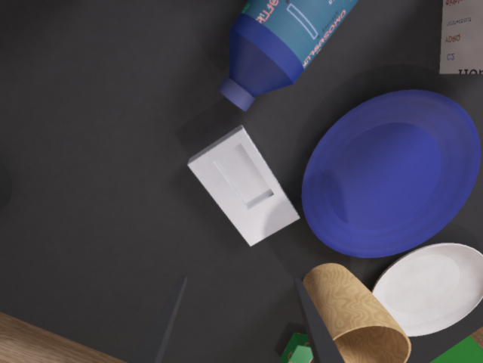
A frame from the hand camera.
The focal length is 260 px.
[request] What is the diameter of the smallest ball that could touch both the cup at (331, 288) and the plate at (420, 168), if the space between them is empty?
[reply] 2.1 cm
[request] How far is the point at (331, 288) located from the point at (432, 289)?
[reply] 18.3 cm
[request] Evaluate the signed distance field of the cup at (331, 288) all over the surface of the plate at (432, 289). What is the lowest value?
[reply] 1.8 cm
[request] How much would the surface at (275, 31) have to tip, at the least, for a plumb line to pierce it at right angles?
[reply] 10°
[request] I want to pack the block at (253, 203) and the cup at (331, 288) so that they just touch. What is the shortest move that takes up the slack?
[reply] 8.4 cm
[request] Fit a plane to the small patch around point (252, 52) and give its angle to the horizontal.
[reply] 41°
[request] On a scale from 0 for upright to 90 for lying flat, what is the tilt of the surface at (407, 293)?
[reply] 90°
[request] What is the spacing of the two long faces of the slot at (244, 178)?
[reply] 3.2 cm
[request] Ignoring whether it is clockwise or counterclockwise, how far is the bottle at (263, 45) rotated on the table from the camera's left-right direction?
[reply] 53°
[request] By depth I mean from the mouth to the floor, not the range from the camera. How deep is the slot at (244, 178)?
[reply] 0.4 cm
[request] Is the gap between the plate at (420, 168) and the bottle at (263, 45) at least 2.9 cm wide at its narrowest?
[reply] yes
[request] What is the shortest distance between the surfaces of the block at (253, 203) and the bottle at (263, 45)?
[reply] 1.8 cm
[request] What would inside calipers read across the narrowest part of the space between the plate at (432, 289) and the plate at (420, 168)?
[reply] 0.6 cm
